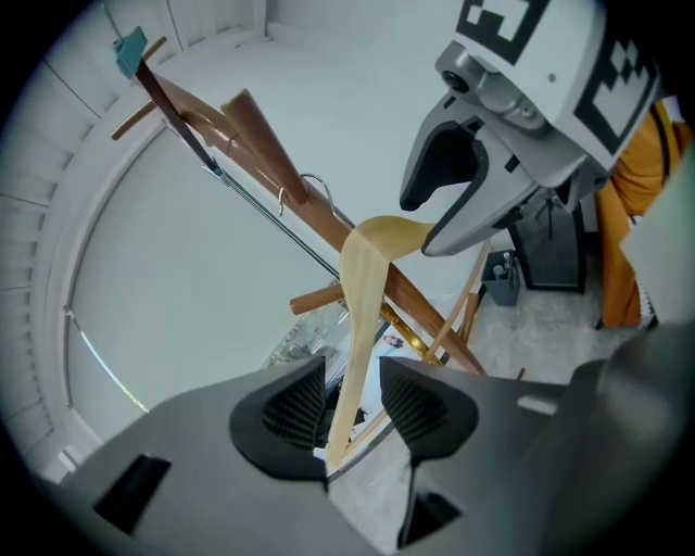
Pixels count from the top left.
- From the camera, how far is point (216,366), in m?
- about 0.756 m
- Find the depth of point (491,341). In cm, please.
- about 79.6 cm
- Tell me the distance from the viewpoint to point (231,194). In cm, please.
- about 73.6 cm
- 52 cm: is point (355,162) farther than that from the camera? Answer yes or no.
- yes
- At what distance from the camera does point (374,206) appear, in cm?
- about 75.9 cm
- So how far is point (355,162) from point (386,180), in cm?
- about 18.2 cm
